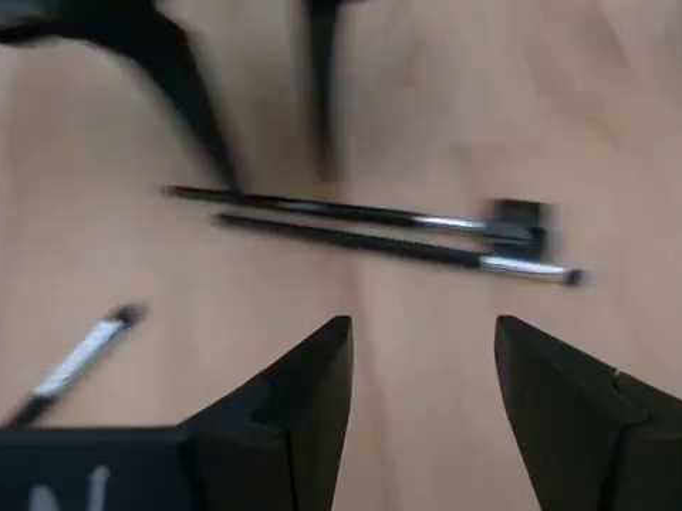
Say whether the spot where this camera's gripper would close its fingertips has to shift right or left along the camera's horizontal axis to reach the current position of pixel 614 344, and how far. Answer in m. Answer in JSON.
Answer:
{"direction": "right", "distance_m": 0.075}

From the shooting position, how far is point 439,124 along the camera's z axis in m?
0.191

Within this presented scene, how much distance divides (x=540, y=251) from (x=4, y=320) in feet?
0.641

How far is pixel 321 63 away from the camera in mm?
155

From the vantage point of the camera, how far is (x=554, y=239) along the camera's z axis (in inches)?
6.59

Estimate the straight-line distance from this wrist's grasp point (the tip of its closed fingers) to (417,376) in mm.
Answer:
50

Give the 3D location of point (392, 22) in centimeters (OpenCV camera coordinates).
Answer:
(2.5, -11.0, 21.5)

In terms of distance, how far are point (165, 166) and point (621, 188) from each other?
0.184 m

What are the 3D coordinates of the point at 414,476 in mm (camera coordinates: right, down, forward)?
(23, 70, 142)

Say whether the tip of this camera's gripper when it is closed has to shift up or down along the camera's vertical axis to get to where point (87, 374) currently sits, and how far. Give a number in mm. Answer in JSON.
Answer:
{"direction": "down", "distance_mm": 20}

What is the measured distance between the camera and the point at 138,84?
0.213 meters

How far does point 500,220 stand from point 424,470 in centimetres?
9.2

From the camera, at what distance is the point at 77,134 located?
0.673ft

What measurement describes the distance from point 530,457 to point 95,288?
15.9 centimetres

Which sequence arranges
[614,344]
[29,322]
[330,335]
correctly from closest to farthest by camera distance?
[330,335], [614,344], [29,322]

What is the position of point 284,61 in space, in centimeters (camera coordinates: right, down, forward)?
(-2.5, -8.7, 21.1)

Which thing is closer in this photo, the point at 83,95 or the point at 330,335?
the point at 330,335

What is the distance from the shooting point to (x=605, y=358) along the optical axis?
14.9 cm

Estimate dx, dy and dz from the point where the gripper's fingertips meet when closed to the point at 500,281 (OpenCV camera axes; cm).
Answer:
(3.8, -1.1, 5.5)

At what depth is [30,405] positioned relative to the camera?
16.2 centimetres

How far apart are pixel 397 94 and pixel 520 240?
0.084 meters

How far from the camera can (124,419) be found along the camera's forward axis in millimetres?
158

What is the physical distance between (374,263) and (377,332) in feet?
0.086

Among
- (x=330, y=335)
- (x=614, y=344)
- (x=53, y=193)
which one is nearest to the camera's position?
(x=330, y=335)

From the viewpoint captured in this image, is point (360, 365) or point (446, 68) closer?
point (360, 365)

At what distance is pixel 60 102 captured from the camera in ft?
0.697
